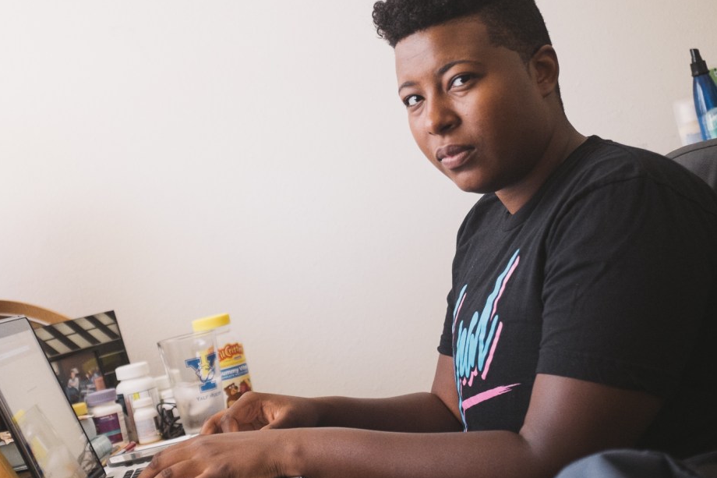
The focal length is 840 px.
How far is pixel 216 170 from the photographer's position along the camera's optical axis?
2.02 meters

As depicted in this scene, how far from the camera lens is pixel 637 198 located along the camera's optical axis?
846 millimetres

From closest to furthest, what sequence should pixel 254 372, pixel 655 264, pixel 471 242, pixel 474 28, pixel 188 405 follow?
pixel 655 264 < pixel 474 28 < pixel 471 242 < pixel 188 405 < pixel 254 372

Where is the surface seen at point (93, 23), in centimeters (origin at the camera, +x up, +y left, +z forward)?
(51, 62, 200)

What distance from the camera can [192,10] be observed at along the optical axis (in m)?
2.01

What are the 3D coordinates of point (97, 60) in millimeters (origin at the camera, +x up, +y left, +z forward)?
(421, 617, 1999)

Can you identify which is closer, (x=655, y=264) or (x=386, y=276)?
(x=655, y=264)

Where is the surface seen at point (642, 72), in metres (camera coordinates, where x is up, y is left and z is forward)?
(0.41, -0.71, 2.08)

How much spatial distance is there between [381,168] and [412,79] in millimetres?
991

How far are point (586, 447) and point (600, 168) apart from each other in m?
0.30

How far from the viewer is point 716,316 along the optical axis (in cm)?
87

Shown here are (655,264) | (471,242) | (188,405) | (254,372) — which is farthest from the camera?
(254,372)

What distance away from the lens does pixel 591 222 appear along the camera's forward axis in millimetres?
861

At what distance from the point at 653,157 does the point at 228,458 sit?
1.88 ft

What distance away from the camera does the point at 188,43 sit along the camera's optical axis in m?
2.01

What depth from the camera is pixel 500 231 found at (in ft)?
3.61

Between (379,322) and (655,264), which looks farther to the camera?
(379,322)

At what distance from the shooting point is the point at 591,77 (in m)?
2.07

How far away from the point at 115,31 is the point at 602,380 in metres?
1.58

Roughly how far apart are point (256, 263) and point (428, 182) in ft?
1.50

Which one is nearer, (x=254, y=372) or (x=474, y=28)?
(x=474, y=28)

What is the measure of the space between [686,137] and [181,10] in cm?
124

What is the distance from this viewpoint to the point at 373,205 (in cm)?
203
